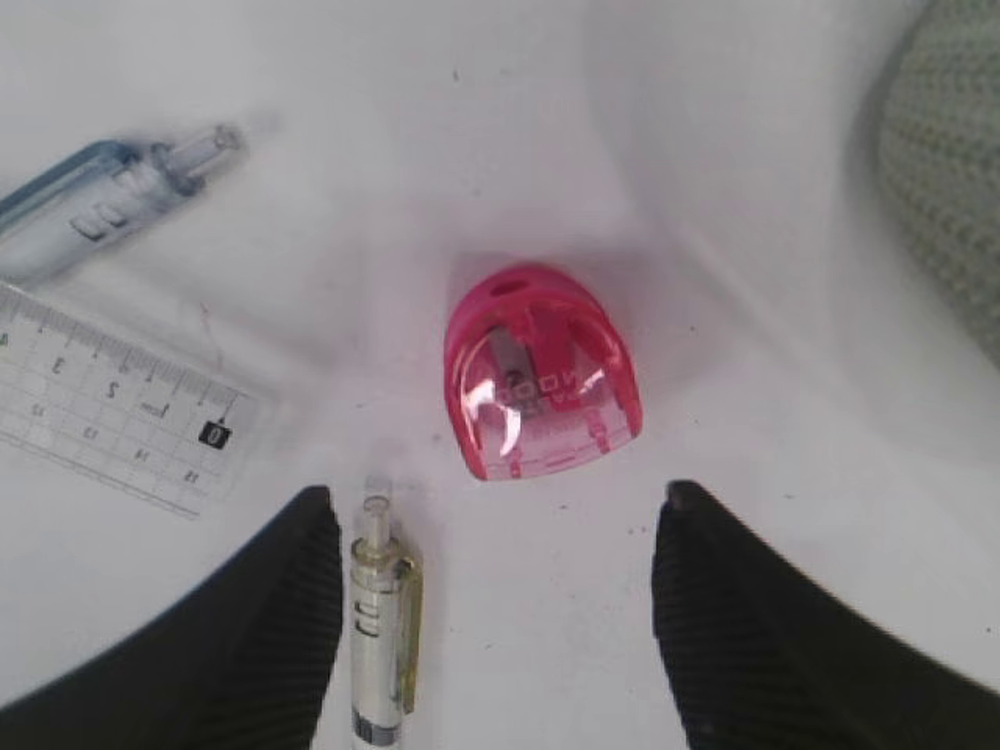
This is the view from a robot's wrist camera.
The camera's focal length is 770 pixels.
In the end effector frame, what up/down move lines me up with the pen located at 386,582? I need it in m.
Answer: Down 0.043 m.
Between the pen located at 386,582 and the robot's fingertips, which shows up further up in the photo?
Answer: The robot's fingertips.
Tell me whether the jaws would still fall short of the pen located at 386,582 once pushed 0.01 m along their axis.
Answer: Yes.
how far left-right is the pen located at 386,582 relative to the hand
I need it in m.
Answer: Left 0.023 m.
